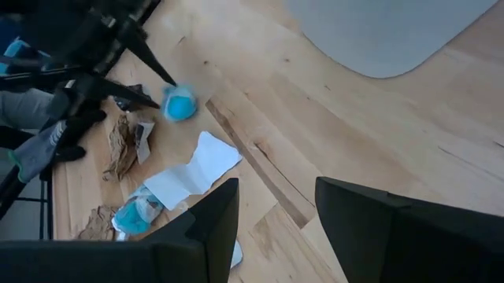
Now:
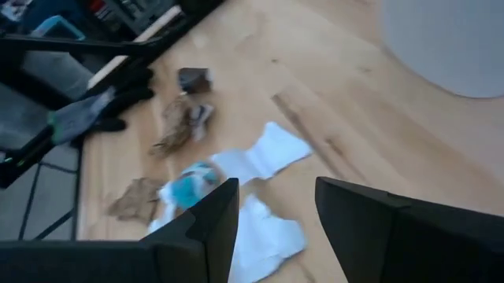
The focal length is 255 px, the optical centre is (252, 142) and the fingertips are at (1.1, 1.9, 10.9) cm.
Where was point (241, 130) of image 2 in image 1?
[181, 143]
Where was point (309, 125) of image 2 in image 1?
[238, 129]
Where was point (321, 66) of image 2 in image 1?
[247, 62]
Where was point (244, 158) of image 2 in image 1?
[183, 173]
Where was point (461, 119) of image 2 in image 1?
[372, 104]
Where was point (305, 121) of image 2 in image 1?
[235, 125]
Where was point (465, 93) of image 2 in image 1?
[372, 74]
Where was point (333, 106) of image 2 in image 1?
[259, 105]
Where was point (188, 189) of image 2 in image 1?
[133, 216]
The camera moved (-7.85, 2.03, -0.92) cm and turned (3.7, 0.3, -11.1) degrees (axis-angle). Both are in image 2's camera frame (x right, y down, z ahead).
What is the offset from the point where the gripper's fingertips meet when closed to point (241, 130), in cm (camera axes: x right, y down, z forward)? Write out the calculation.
In image 1: (181, 143)
Lens distortion: small
Corrected for the turn = (181, 143) rotated by (-3.7, -0.3, 11.1) degrees = (179, 146)
Parallax in x = 179 − 241 = -62 px
Pixels from centre = 179 − 252 = -73 px
Depth = (focal length × move right − pixels from centre × move ahead) ÷ parallax = (255 × (-7.85) − (-73) × (-0.92)) ÷ (-62) = (-2001.75 − 67.16) ÷ (-62) = -2068.91 ÷ (-62) = 33.4 cm
Right of the camera = (x − centre x) × depth ÷ focal length = (241 − 252) × 33.4 ÷ 255 = -1.4 cm
Down from the camera = (y − centre y) × depth ÷ focal length = (130 − 142) × 33.4 ÷ 255 = -1.6 cm
Offset = (right, down, depth) − fingertips = (-1.4, -1.6, 33.4) − (1.1, 1.9, 10.9) = (-2.5, -3.5, 22.5) cm
Between the fingers? no
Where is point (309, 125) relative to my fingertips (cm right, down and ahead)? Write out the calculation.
In image 1: (238, 129)
Lens distortion: small
Corrected for the turn = (238, 129) rotated by (-3.7, -0.3, 11.1) degrees = (238, 143)
Parallax in x = 238 − 309 = -71 px
Pixels from centre = 238 − 252 = -14 px
Depth = (focal length × move right − pixels from centre × move ahead) ÷ parallax = (255 × (-7.85) − (-14) × (-0.92)) ÷ (-71) = (-2001.75 − 12.88) ÷ (-71) = -2014.63 ÷ (-71) = 28.4 cm
Right of the camera = (x − centre x) × depth ÷ focal length = (309 − 252) × 28.4 ÷ 255 = 6.3 cm
Down from the camera = (y − centre y) × depth ÷ focal length = (125 − 142) × 28.4 ÷ 255 = -1.9 cm
Offset = (right, down, depth) − fingertips = (6.3, -1.9, 28.4) − (1.1, 1.9, 10.9) = (5.2, -3.8, 17.5) cm
Between the fingers? no
